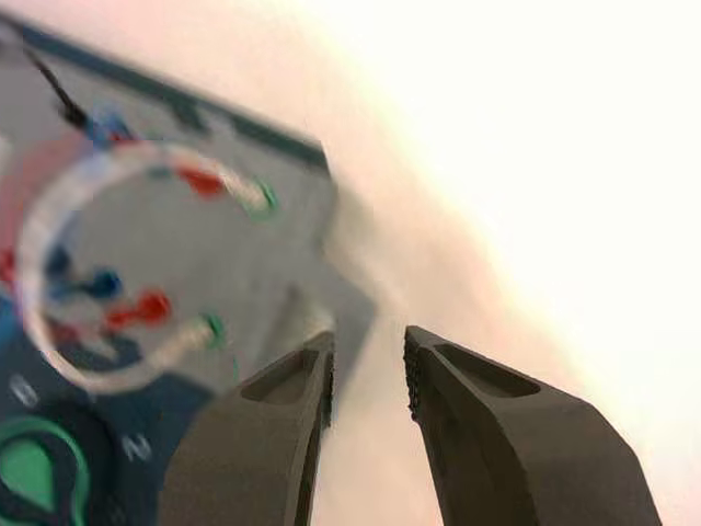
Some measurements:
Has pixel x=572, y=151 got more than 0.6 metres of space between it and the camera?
no
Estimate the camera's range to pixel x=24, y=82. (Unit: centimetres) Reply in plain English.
Pixel x=24, y=82 is at a depth of 19.4 centimetres.
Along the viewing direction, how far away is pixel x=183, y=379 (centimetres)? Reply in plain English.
In camera coordinates, pixel x=183, y=379 has a depth of 19.1 centimetres.
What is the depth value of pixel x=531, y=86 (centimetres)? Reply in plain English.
Seen from the camera, pixel x=531, y=86 lies at a depth of 27.9 centimetres.
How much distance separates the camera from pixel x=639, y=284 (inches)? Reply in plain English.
Pixel x=639, y=284 has a depth from the camera of 11.0 inches.
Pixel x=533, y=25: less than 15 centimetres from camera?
no
